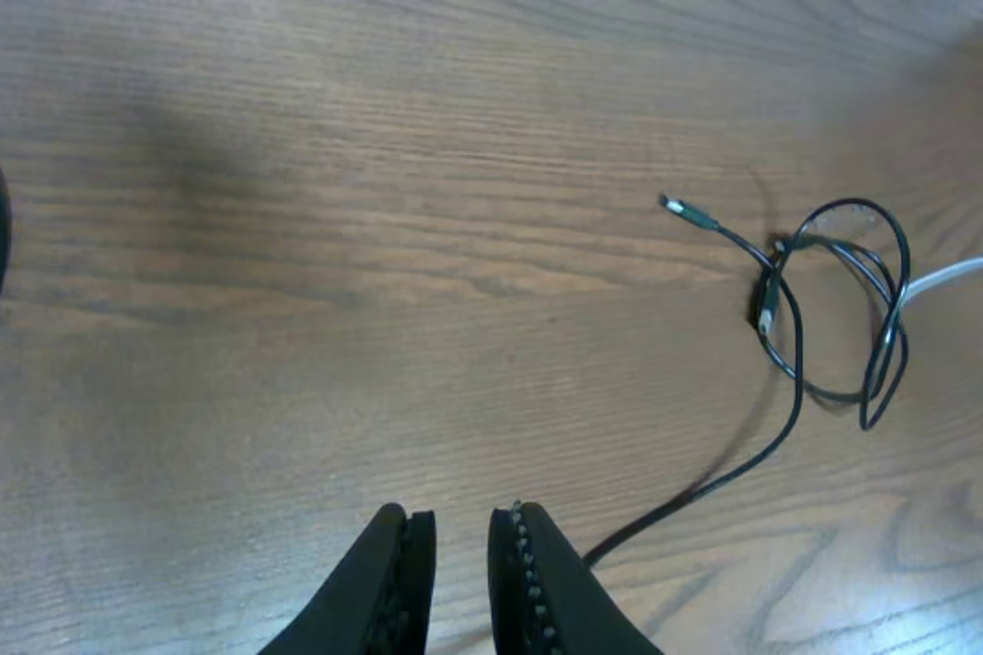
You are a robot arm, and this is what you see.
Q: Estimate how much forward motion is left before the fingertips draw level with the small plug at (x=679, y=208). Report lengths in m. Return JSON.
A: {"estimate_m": 0.339}
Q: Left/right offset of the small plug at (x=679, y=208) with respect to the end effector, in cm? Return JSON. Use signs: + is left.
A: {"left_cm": -15.2}
